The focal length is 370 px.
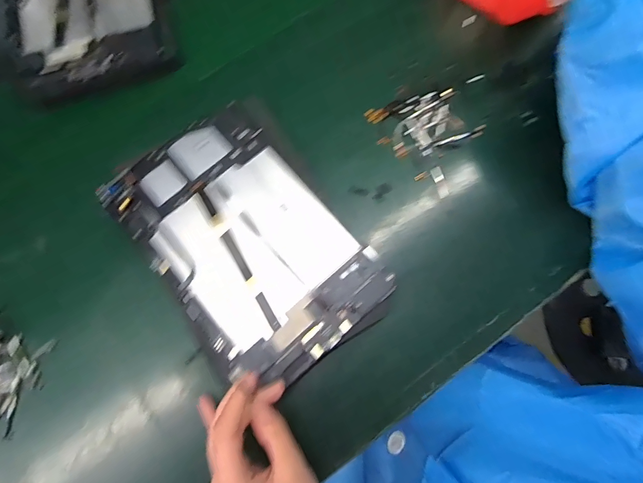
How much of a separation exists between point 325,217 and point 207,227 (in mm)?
106

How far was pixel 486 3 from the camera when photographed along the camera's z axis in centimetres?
40.0

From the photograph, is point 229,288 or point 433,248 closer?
point 229,288

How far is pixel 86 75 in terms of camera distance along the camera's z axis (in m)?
0.370

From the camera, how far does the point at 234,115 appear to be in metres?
0.355

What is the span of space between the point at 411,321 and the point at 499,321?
7.9 cm

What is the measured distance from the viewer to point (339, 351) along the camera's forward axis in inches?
14.01

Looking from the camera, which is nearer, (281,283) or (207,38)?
(281,283)

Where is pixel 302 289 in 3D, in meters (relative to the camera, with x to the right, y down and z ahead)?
(-0.017, 0.042, 0.323)

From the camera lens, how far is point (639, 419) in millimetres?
231

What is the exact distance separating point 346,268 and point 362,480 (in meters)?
0.224

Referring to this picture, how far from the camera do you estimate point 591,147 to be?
31.6 cm

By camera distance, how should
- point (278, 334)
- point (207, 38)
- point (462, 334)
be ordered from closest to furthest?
point (278, 334) < point (462, 334) < point (207, 38)

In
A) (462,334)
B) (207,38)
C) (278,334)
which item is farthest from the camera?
(207,38)

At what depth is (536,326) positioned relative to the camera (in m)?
0.613

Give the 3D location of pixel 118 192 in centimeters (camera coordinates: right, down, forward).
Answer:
(-18.2, -4.4, 33.1)

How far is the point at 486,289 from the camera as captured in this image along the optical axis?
1.185 feet

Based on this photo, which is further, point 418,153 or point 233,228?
point 418,153

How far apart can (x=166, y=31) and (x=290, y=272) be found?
294 mm

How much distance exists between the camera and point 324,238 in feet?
1.097

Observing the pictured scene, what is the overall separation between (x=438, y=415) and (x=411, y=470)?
0.186 feet

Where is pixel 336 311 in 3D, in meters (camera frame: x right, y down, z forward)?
(0.013, 0.059, 0.316)

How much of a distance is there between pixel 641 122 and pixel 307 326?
1.006 feet
